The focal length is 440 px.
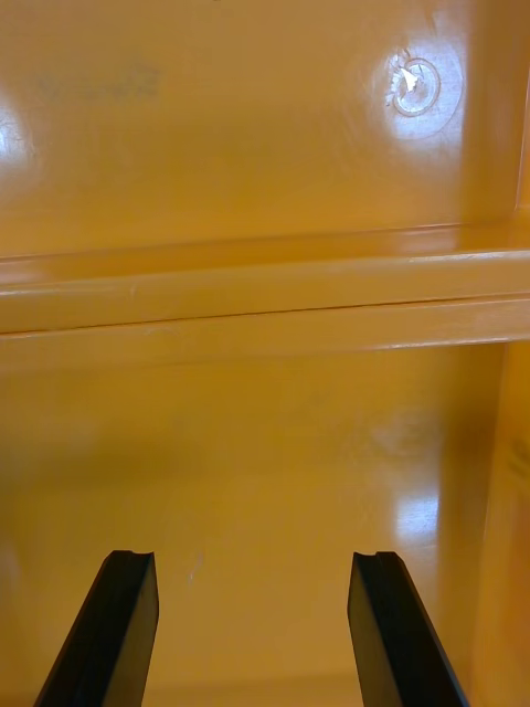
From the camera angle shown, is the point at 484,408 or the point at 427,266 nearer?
the point at 427,266

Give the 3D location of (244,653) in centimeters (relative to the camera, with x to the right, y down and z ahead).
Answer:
(-0.7, 18.4, 26.5)

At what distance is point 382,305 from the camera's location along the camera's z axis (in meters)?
0.138

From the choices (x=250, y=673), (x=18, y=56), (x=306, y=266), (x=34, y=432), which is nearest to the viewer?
(x=306, y=266)

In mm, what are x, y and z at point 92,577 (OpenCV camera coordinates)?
(-93, 127, 245)

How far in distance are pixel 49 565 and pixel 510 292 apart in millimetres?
261

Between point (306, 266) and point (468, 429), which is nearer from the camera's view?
point (306, 266)

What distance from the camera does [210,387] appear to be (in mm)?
213

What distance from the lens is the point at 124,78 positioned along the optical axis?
6.75 inches

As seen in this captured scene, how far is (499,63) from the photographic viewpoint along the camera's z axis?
6.89 inches

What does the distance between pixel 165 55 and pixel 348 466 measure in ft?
0.671

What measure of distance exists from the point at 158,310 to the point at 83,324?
0.024 metres

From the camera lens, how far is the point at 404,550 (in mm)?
246

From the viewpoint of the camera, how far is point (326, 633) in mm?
262

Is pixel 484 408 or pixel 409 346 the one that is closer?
pixel 409 346

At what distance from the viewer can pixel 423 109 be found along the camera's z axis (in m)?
0.179

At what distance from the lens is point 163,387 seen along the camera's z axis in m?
0.212

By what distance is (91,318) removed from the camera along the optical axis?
0.447ft

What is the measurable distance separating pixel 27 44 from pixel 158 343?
0.133m

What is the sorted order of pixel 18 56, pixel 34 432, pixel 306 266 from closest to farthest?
pixel 306 266 → pixel 18 56 → pixel 34 432

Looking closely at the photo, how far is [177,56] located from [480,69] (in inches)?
4.83

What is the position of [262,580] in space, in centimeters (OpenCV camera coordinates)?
(0.4, 13.1, 24.9)

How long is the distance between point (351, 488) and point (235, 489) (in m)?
0.062
